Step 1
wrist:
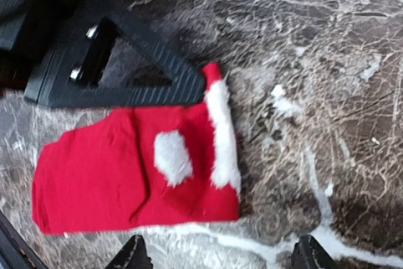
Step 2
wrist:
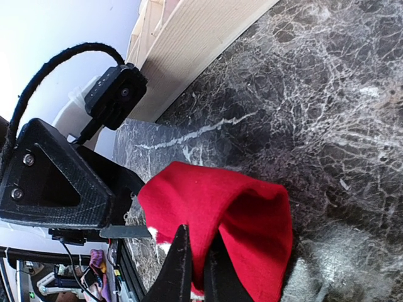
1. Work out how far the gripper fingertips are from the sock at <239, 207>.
The straight-line distance between the gripper tips and the sock at <239, 207> is 2.7 cm.
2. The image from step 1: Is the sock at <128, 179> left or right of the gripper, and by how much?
The lateral shift required before the jaws line up with the sock at <128, 179> is 5.6 cm to the left.
